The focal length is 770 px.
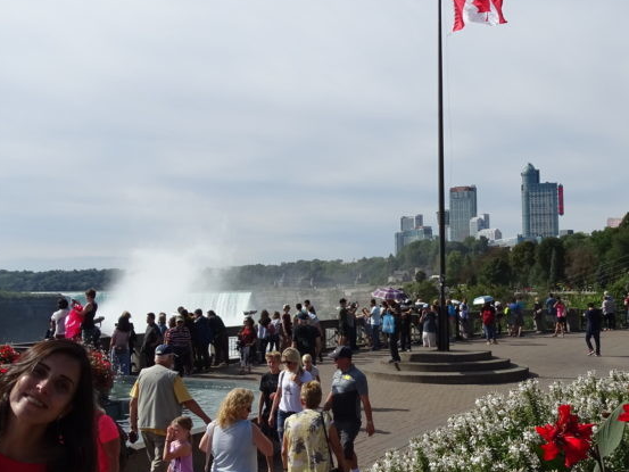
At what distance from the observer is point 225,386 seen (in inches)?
658

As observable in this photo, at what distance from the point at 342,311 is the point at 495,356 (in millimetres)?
4318

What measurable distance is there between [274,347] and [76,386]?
60.4ft

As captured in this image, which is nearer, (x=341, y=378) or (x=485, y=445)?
(x=485, y=445)

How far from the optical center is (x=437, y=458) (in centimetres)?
507

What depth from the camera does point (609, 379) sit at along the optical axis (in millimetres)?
6760

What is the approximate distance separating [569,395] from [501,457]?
1754mm

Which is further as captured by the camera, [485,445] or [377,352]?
[377,352]

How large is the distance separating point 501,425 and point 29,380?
361cm

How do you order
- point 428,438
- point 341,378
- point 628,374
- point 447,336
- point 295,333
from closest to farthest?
point 428,438 → point 628,374 → point 341,378 → point 295,333 → point 447,336

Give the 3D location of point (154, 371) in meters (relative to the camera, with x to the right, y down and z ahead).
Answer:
(-1.59, 1.35, 7.85)

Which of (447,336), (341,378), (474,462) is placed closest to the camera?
(474,462)

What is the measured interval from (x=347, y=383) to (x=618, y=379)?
108 inches

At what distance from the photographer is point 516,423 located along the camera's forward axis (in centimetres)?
553

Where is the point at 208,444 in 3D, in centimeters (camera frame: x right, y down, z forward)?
(-87, 173, 652)

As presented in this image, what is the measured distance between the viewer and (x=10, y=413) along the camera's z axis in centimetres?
271

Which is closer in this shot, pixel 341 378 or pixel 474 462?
pixel 474 462

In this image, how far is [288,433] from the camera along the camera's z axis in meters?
6.39

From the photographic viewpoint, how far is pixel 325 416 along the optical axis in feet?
22.1

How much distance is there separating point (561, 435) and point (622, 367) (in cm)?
1566

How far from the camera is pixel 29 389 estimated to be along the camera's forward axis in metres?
2.72

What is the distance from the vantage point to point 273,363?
9.47 m

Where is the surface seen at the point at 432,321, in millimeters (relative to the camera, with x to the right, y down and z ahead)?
(3461, 2483, 22390)
